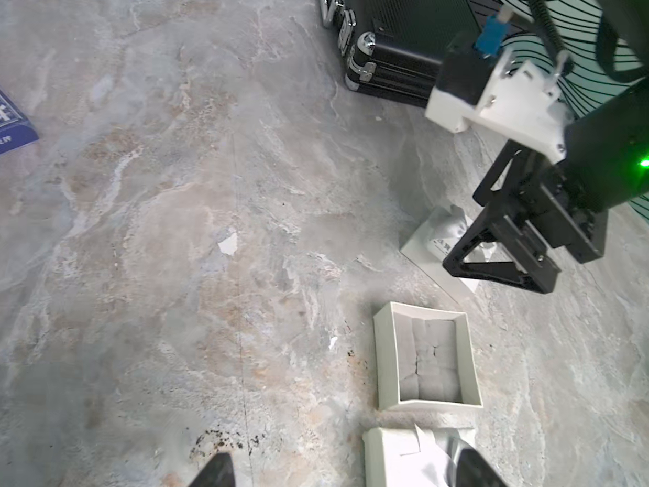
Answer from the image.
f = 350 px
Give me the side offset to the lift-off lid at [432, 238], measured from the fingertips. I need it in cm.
8.4 right

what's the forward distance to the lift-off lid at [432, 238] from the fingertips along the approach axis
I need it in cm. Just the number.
24.7

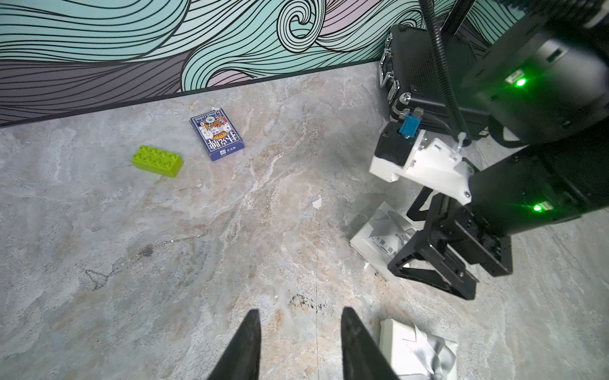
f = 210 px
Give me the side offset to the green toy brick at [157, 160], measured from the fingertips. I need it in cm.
22.1 left

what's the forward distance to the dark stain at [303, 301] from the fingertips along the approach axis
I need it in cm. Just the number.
12.4

